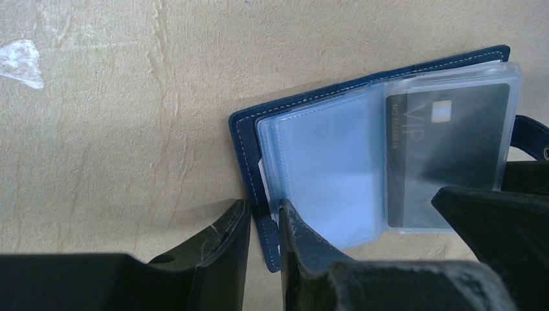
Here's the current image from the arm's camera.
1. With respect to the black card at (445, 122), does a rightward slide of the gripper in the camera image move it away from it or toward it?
toward it
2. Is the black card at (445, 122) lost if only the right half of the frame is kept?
no
